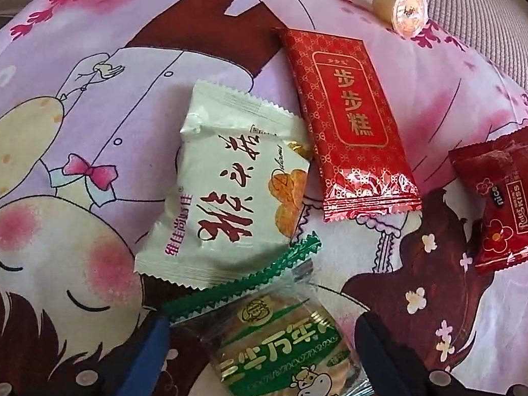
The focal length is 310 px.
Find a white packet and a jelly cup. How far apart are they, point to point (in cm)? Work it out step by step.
White packet: at (231, 190), depth ≈ 11.6 cm
Jelly cup: at (405, 10), depth ≈ 17.6 cm
Difference across the image ≈ 20.1 cm
Depth difference = 17.6 − 11.6 = 6.0 cm
Distance = √(difference across the image² + depth difference²) = √(20.1² + 6.0²) = 21.0 cm
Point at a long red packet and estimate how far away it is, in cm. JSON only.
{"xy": [350, 120], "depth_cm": 14.1}
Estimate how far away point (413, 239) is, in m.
0.142
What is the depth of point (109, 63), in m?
0.135
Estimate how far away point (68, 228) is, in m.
0.116
